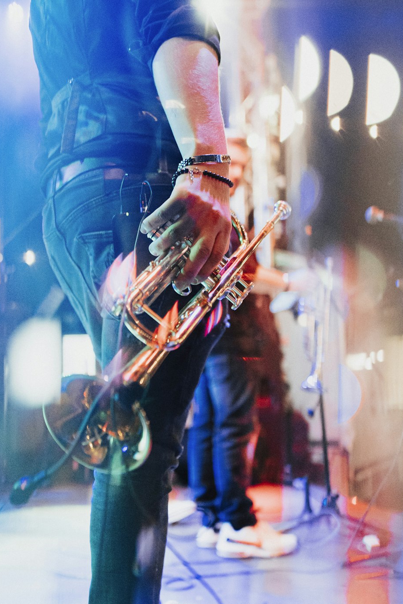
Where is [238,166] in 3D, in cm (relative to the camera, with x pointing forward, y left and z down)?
(210, -16, -58)

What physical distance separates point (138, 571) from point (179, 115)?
58 centimetres

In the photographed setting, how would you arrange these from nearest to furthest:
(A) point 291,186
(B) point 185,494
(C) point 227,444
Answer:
(C) point 227,444
(B) point 185,494
(A) point 291,186

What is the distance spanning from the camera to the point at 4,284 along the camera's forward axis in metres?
1.70

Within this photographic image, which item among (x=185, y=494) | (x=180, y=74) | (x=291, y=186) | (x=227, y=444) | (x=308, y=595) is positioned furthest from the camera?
(x=291, y=186)

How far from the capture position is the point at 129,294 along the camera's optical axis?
56 centimetres

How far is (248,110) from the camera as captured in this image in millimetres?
2331

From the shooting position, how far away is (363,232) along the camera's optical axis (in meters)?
2.22

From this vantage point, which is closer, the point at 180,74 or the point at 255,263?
the point at 180,74

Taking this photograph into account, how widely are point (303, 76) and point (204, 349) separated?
6.49ft

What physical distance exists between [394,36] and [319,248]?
3.08 feet

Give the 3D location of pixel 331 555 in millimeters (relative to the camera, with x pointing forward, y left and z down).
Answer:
(1422, -375, 733)

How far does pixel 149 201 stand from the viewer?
0.67 meters

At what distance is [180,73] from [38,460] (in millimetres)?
1545

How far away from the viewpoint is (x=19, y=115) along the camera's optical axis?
154cm

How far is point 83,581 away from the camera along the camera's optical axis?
1151mm

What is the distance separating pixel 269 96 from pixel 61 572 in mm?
2111

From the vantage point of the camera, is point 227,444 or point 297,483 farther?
point 297,483

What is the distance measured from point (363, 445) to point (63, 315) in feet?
4.43

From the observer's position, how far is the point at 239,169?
2.13m

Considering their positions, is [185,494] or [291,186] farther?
[291,186]

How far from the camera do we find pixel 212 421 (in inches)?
68.8

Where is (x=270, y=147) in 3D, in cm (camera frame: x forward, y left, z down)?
(238, -34, -75)
